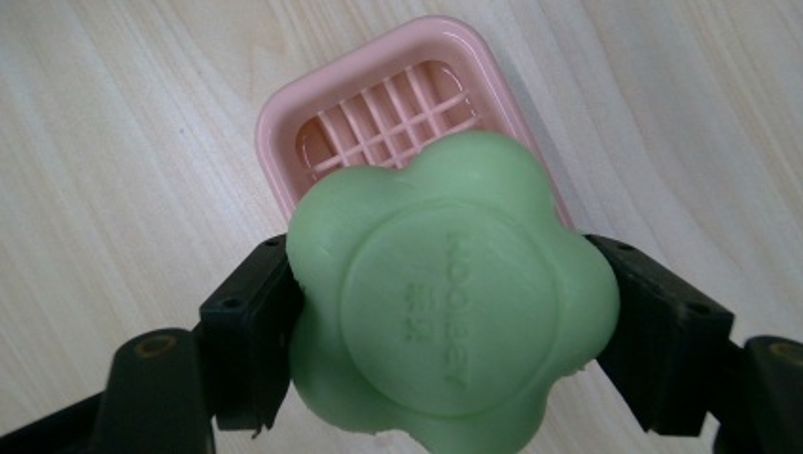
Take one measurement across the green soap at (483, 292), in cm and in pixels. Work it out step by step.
Actual span ≈ 5.6 cm
Opposite edges: (305, 292), (616, 292)
Span in the image = 616 - 305 = 311 px
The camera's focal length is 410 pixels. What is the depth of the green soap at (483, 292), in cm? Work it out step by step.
Depth = focal length × actual span / span in the image = 410 × 5.6 / 311 = 7.4 cm
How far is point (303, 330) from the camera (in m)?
0.076
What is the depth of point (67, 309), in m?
0.184
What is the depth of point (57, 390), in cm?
18.6
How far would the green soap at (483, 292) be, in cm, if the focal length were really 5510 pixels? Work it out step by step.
Depth = focal length × actual span / span in the image = 5510 × 5.6 / 311 = 99.2 cm
